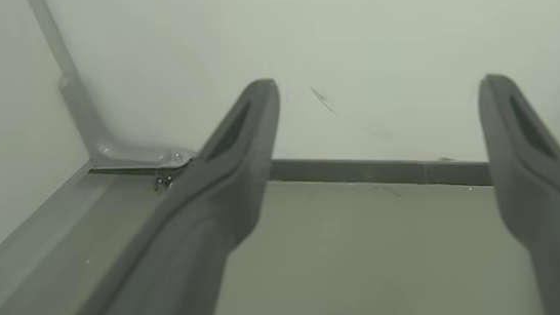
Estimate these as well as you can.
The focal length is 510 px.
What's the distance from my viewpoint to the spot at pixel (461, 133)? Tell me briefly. The range from the camera to the spot at pixel (461, 133) is 79.3 centimeters.
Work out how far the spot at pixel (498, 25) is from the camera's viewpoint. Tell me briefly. The depth of the spot at pixel (498, 25) is 66.7 centimeters.
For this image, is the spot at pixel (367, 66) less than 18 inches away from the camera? no
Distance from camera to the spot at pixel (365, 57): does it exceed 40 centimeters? yes
